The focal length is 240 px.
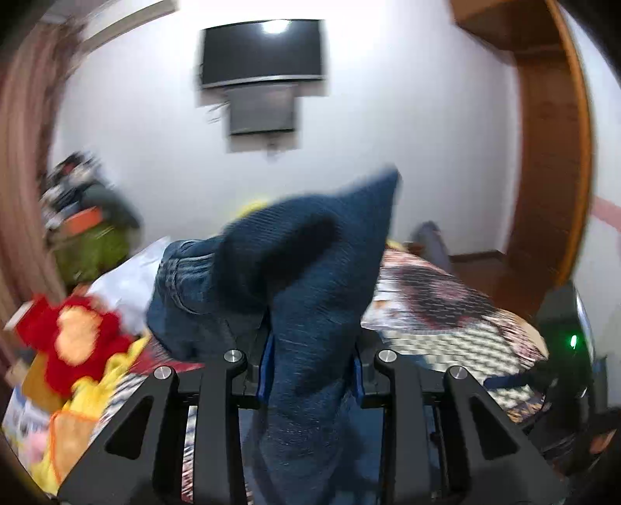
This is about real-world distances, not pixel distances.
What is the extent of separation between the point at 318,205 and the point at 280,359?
51 mm

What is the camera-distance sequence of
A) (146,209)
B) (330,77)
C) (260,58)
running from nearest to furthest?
(260,58)
(330,77)
(146,209)

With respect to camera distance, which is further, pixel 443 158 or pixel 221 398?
pixel 443 158

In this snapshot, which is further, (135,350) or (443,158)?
(443,158)

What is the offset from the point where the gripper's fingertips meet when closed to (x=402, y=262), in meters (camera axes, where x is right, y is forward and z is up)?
(0.260, 0.513, 0.000)

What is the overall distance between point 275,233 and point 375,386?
5.5 cm

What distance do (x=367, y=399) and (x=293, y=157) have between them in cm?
140.6

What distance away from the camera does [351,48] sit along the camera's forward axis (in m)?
1.07

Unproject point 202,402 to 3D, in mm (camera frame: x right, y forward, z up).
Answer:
(-28, 48, -39)

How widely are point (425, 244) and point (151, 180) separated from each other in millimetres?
1856

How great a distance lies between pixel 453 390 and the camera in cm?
4.9

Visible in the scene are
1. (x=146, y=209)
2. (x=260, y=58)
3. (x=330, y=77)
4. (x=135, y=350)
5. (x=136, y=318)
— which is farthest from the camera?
(x=146, y=209)

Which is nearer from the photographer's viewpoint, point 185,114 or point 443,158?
point 185,114

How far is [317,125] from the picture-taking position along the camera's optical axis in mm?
1266

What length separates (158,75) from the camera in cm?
96.4

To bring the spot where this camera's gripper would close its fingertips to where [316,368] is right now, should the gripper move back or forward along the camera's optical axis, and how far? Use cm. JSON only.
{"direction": "back", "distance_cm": 5.9}

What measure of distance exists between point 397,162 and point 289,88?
0.81m

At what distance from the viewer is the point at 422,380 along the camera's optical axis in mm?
59

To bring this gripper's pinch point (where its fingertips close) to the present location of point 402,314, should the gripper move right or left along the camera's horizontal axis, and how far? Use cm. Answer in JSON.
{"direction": "right", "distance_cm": 17.1}

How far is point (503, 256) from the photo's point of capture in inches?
67.38

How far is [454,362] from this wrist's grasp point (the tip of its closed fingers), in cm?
32.9

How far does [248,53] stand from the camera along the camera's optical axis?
3.206ft

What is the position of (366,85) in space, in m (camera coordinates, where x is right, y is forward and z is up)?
(0.341, 1.183, 1.004)

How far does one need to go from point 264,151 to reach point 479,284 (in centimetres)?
177.4

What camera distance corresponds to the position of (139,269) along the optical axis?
2.297 ft

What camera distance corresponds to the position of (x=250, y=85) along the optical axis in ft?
3.53

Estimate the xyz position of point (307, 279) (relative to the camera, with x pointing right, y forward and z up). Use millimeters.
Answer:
(-1, 74, -9)
